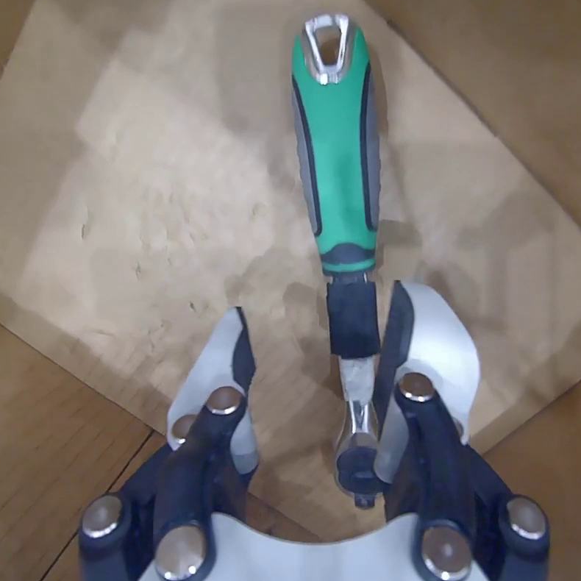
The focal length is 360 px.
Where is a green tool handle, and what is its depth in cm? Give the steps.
Position in the image: (336, 117)
Edges: (299, 156), (379, 148)
Size in pixels = sqrt((379 - 299)**2 + (156 - 148)**2) = 80 px
True size ~ 2.7 cm
Distance from the camera = focal length * true size / size in pixels = 360 * 2.7 / 80 = 12.2 cm
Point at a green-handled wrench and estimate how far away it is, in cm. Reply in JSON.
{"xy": [332, 84], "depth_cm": 11.1}
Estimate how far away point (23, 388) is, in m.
0.165
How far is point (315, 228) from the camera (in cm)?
13.4
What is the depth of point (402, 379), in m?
0.086
